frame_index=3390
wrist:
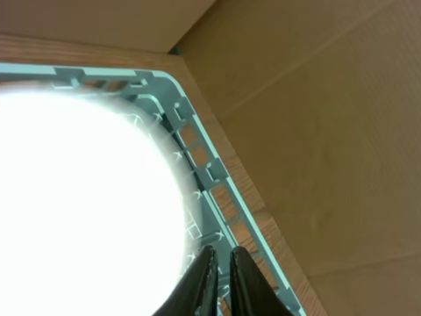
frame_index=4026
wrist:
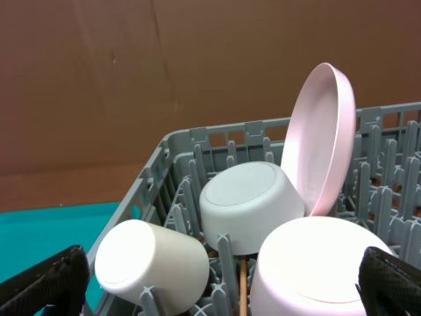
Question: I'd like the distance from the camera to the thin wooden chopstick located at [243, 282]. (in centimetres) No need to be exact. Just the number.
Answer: 28

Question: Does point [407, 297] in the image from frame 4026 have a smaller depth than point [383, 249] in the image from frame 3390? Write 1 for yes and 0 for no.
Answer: 1

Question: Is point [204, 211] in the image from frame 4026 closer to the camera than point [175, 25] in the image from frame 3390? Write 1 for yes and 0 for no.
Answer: 1

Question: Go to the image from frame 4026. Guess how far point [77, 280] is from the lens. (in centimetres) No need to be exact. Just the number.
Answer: 9

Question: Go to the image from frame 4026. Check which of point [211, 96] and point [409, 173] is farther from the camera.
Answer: point [211, 96]

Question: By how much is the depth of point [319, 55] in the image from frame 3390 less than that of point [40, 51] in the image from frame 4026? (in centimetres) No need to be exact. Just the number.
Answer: 9

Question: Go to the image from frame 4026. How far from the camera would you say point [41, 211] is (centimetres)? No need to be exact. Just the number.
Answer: 49

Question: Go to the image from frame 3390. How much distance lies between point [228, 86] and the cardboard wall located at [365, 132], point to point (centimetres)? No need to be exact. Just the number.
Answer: 28

